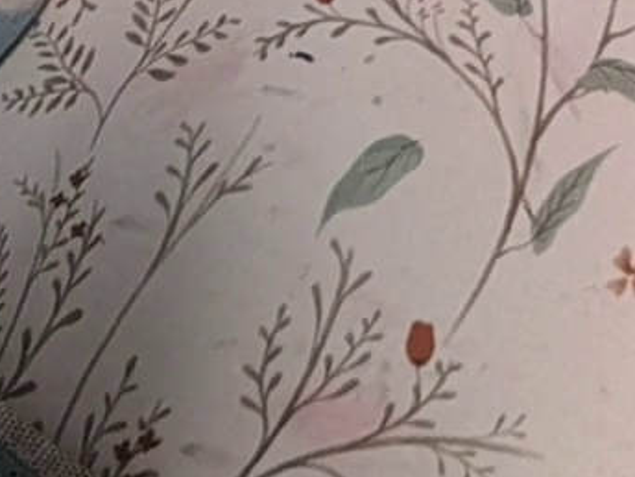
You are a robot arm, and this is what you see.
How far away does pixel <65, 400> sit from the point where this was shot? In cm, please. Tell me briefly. Looks like 11.4cm.
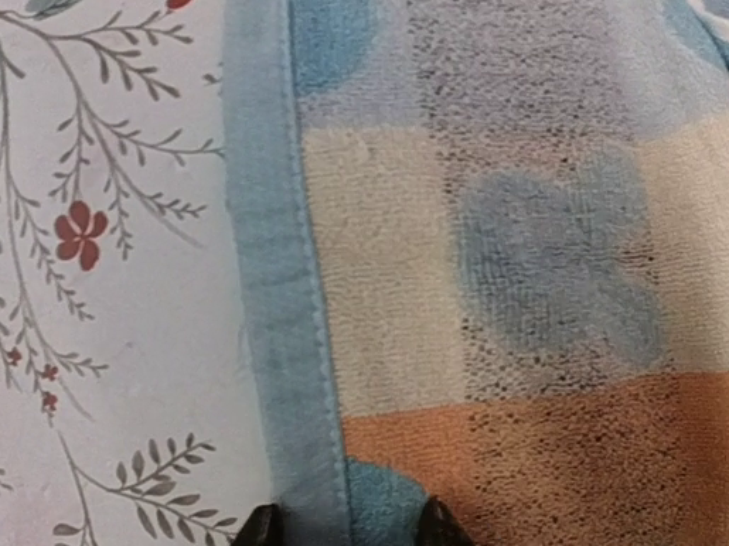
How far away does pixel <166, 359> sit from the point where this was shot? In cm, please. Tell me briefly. Looks like 9.3cm.
